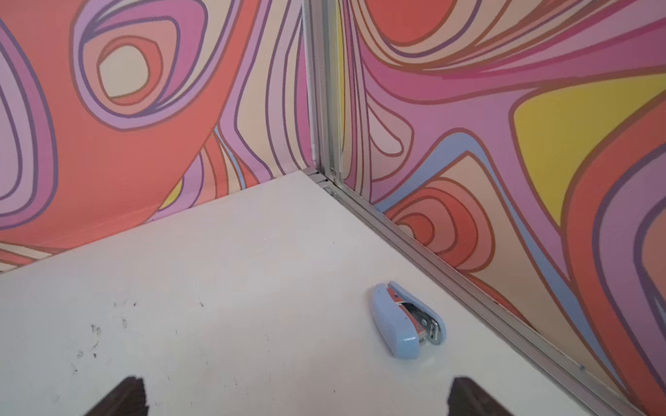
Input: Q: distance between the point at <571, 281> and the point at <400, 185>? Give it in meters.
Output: 0.200 meters
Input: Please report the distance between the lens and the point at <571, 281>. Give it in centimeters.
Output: 29.3 centimeters
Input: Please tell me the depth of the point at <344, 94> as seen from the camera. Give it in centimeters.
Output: 48.4 centimeters
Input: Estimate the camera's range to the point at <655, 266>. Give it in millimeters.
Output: 242 millimeters
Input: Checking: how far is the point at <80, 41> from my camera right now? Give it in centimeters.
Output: 33.8 centimeters
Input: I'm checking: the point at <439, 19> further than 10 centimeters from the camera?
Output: yep
